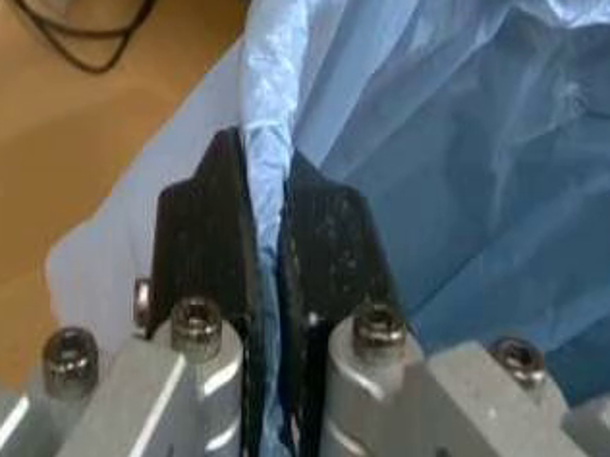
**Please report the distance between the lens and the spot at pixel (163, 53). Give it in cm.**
80.4

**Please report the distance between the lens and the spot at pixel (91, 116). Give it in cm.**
71.2

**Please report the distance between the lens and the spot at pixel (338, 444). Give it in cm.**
8.7

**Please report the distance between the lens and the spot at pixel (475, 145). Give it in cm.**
20.9

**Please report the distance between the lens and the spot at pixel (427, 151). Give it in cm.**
20.7

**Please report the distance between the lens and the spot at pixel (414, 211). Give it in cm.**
22.3

